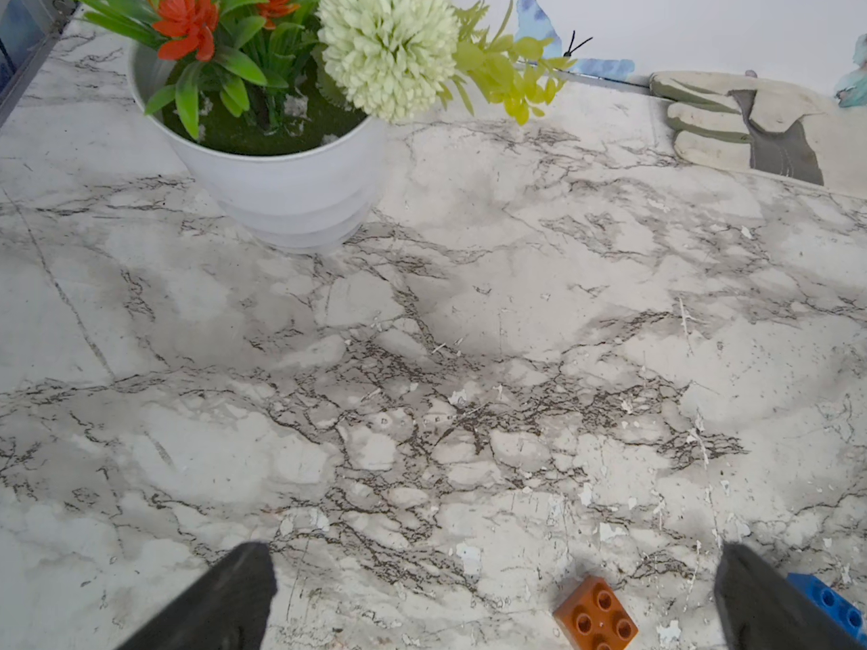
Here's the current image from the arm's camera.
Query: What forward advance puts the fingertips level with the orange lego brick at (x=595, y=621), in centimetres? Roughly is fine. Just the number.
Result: 8
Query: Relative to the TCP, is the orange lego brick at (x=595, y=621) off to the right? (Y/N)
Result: Y.
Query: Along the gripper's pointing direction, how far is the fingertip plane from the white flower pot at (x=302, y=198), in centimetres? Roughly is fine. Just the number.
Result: 18
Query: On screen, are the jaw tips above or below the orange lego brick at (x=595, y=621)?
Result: Above.
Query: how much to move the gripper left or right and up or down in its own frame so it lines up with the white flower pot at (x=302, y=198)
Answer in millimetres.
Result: left 101; up 24
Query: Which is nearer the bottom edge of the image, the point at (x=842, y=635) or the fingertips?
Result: The point at (x=842, y=635).
